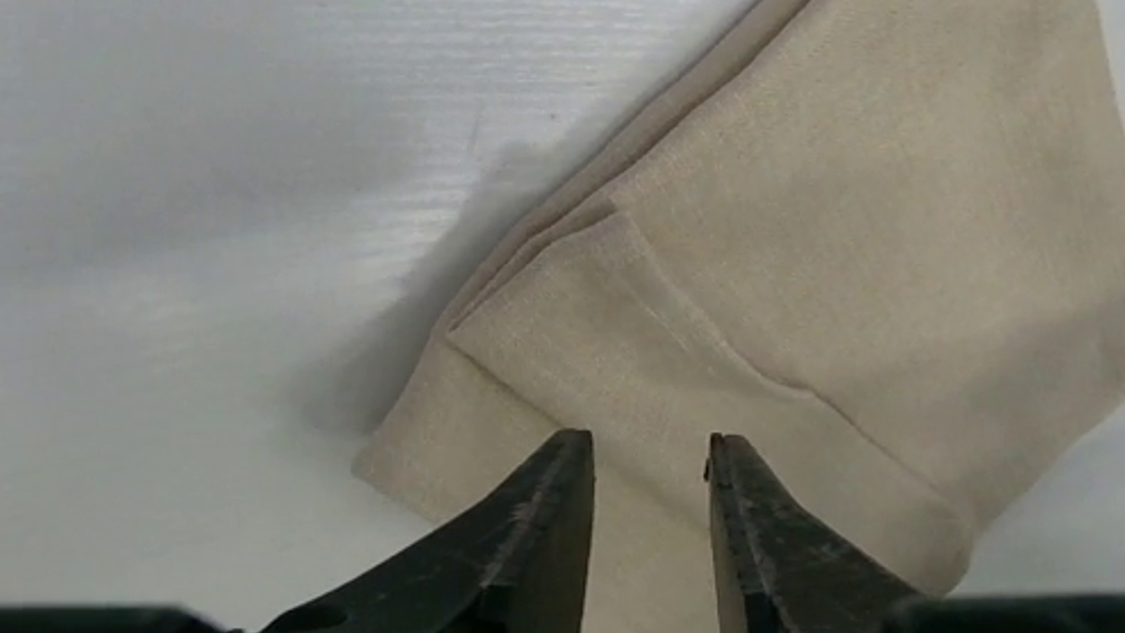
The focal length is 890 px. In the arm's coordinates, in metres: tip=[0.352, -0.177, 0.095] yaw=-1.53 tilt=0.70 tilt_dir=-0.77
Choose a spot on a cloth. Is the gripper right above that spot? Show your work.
Cloth: pixel (864, 251)
Going straight down, the gripper lands at: (494, 308)
Offset right in the picture ~ 0.115 m
Offset up in the picture ~ -0.007 m, ignoring height (the point only appears above the landing spot because of the viewpoint)
Picture right, in the arm's axes = (cos(yaw), sin(yaw)) = (cos(-1.53), sin(-1.53)) = (0.041, -0.999)
Picture up, in the arm's axes = (-sin(yaw), cos(yaw)) = (0.999, 0.041)
Move = offset right * picture right + offset up * picture up = 0.115 * (0.041, -0.999) + (-0.007) * (0.999, 0.041) = (-0.002, -0.115) m
Goal = tip + move = (0.352, -0.177) + (-0.002, -0.115) = (0.350, -0.292) m
Distance to move = sqrt((-0.002)**2 + (-0.115)**2) = 0.115 m
Lined up (within 0.02 m)? 0.115 >= 0.02, so no
